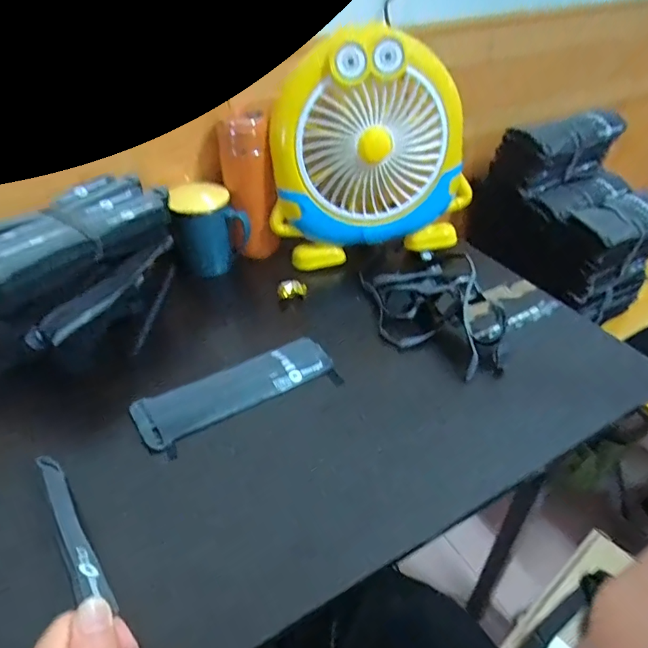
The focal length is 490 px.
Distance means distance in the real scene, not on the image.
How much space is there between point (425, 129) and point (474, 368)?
30.0 cm

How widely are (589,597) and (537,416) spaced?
1.227ft

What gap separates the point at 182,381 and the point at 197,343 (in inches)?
2.23

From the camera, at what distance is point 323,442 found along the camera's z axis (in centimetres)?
52.4

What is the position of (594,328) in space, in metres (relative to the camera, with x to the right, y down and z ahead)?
(0.304, 0.006, 0.555)

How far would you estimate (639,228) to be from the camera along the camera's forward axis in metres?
0.77

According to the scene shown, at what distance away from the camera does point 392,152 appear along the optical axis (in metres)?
0.59

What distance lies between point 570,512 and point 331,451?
0.79 m

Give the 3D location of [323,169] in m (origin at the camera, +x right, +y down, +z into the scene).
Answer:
(-0.001, -0.188, 0.600)

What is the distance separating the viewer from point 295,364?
1.725 feet

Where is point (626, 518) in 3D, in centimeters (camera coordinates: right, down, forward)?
(61.9, 39.8, 101.1)

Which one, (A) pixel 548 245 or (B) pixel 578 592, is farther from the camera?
(A) pixel 548 245

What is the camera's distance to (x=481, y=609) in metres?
1.03

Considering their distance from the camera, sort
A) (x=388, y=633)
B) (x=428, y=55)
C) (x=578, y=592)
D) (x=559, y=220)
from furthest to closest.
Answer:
(x=559, y=220) → (x=578, y=592) → (x=428, y=55) → (x=388, y=633)

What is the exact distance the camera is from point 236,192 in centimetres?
63.0

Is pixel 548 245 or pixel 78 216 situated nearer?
pixel 78 216

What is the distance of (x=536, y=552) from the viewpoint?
43.12 inches

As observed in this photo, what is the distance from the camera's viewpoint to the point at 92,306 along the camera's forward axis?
492 mm

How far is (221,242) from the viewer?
0.65 metres

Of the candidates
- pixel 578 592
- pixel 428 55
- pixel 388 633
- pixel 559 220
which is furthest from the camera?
pixel 559 220

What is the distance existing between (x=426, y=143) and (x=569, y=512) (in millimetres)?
863

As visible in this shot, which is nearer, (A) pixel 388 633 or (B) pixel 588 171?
(A) pixel 388 633

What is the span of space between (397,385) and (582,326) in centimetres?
22.4
